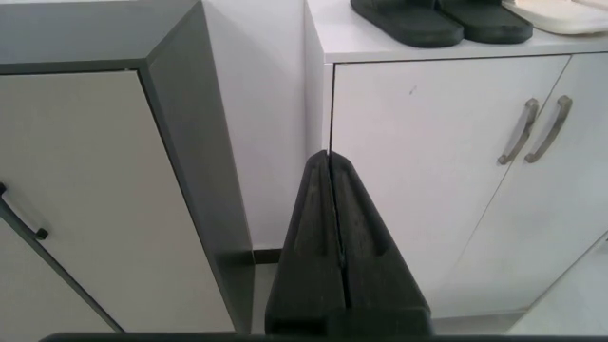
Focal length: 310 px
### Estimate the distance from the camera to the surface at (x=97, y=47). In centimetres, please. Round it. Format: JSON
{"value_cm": 27}

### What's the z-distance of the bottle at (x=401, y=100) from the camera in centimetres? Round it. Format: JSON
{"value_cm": null}

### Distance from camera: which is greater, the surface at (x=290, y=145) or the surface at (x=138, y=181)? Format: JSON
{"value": "surface at (x=290, y=145)"}

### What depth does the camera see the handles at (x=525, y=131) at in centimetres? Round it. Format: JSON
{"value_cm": 29}

